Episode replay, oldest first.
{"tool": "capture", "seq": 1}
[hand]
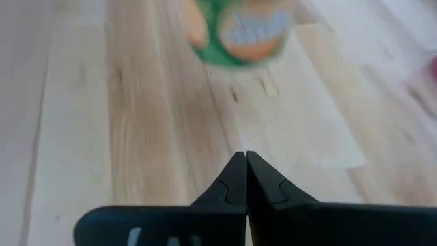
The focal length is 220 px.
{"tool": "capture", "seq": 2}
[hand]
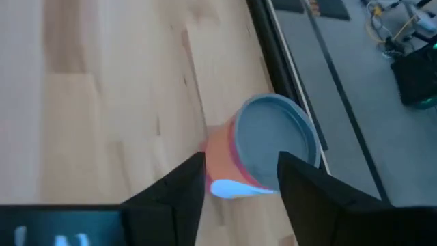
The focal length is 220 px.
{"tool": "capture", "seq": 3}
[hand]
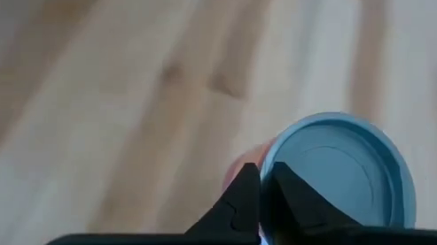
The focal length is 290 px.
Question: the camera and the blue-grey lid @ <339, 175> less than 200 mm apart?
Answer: yes

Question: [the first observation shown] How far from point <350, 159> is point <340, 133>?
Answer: 21 mm

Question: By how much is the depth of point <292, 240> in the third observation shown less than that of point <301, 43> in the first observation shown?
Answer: 147 mm

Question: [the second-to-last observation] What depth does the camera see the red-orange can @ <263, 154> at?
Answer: 147 mm

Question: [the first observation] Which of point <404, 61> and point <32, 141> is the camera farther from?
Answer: point <404, 61>

